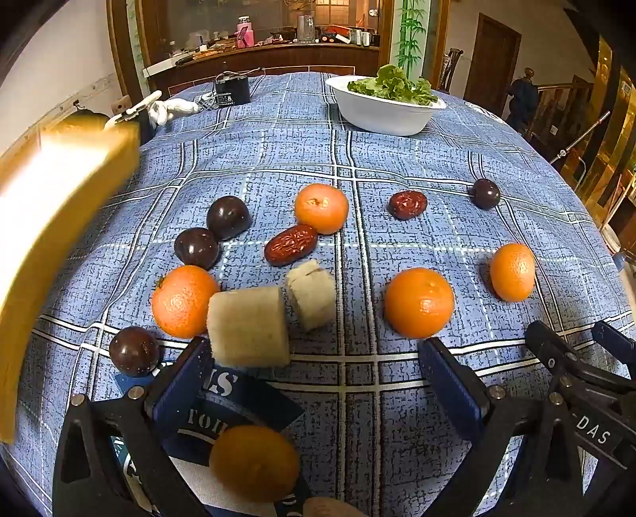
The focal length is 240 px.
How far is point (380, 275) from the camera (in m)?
0.136
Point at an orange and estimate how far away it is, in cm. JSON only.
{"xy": [418, 300], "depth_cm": 9.7}
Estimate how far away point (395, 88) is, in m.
0.218
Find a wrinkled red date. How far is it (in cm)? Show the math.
Position in the image: (294, 243)
Edge pixels: (264, 257), (316, 232)
Apparent size = √((316 - 264)² + (257 - 232)²) = 58 px
True size ≈ 3.2 cm
Distance from the camera = focal length · true size / apparent size = 240 · 3.2 / 58 = 13.2 cm
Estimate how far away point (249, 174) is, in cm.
18.9
